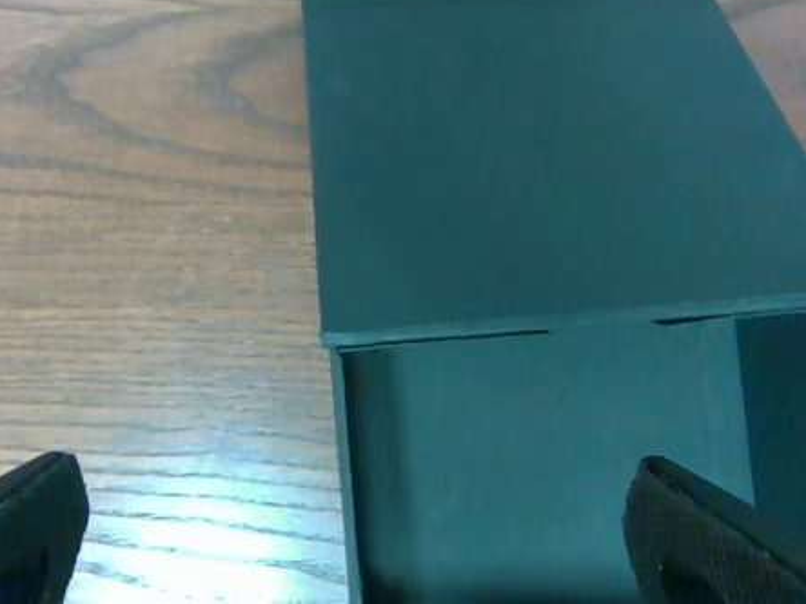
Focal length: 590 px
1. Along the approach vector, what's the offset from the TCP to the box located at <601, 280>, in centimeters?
Close to 11.8 cm.
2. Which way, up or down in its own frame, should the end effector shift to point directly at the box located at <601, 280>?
Move the gripper down.
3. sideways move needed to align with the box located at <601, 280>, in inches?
3.6 in to the right, approximately.
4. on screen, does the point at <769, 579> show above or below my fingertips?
The point at <769, 579> appears below the fingertips in the frame.
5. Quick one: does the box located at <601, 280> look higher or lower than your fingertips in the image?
The box located at <601, 280> is higher in the image.
